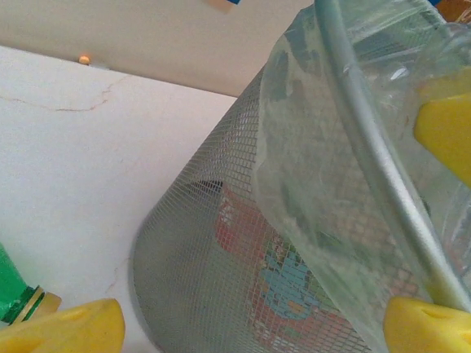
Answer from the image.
> What's the horizontal offset of the green bottle from the tool tip in this view?
[1] right by 16 cm
[2] left by 16 cm
2
> Report the distance the green bottle lies ahead of the fingertips along the gripper's heading.
[1] 44 cm
[2] 16 cm
[3] 26 cm
[4] 9 cm
4
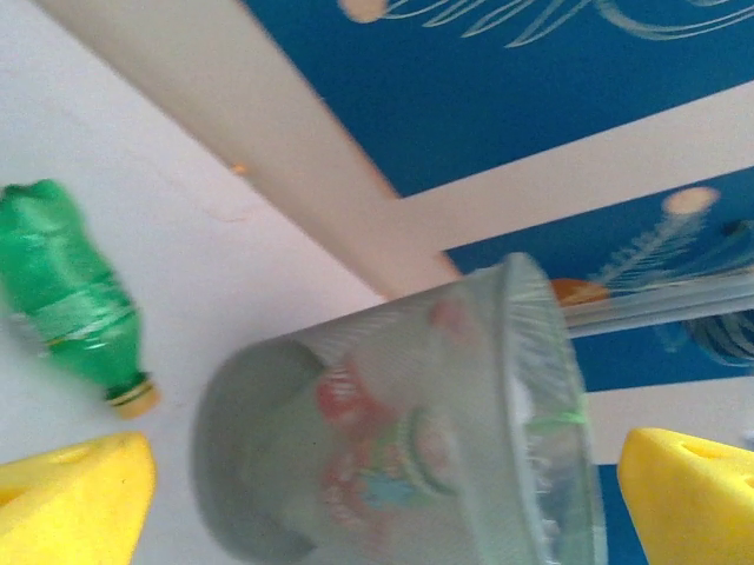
> What's the horizontal offset of the green bottle from the tool tip in this view?
[1] left by 19 cm
[2] right by 19 cm
1
> Report the distance the green bottle lies ahead of the fingertips along the gripper's heading.
[1] 59 cm
[2] 32 cm
[3] 9 cm
[4] 17 cm
4
